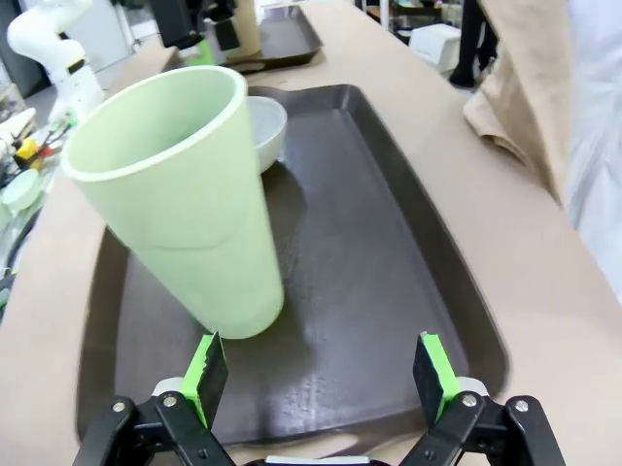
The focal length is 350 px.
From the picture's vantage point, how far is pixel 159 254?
14.3 cm

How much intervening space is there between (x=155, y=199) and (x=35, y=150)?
91.6 centimetres

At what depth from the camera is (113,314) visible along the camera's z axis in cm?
24.9

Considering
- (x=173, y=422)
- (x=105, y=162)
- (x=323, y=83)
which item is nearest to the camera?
(x=173, y=422)

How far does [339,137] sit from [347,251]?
15.6 cm

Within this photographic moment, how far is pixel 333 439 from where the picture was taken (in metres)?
0.182

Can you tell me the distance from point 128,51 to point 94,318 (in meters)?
4.447

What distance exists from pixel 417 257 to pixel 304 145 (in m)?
0.180

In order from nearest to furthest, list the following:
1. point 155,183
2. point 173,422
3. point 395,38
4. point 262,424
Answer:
point 173,422 → point 155,183 → point 262,424 → point 395,38

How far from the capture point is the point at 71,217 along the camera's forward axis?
13.70 inches

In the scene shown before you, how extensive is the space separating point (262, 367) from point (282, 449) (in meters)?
0.058

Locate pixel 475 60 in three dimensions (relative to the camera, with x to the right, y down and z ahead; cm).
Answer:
(111.4, -124.8, 205.0)

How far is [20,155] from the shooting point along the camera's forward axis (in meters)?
0.662

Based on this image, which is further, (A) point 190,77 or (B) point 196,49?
(B) point 196,49

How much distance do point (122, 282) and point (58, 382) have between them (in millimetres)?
109

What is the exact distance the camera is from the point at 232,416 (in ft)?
0.664

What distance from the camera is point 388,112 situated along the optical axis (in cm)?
40.3

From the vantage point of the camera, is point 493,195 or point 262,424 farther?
point 493,195

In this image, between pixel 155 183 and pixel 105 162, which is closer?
pixel 155 183

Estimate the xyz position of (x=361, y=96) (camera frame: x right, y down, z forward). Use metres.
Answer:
(0.053, -0.165, 0.379)

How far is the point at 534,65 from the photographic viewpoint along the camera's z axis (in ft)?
0.835

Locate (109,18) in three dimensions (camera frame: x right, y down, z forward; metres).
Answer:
(-2.371, -2.555, 2.991)

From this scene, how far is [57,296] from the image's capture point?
0.279m
